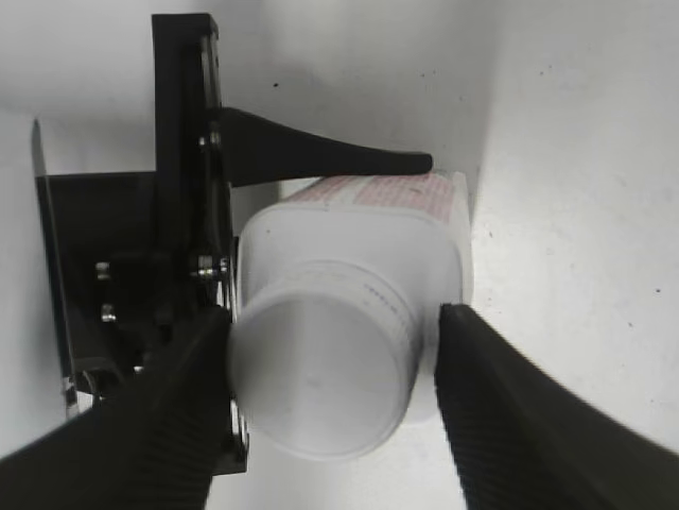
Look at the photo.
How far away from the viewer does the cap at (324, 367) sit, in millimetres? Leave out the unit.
93
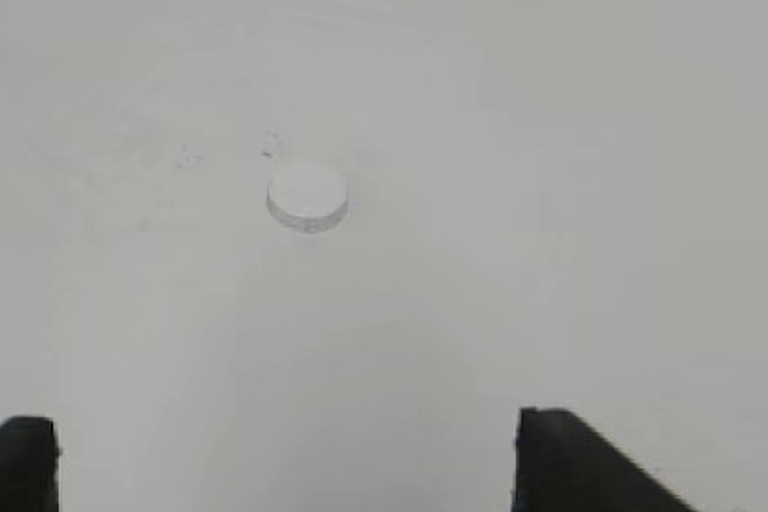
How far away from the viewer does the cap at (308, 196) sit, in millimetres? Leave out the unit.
443
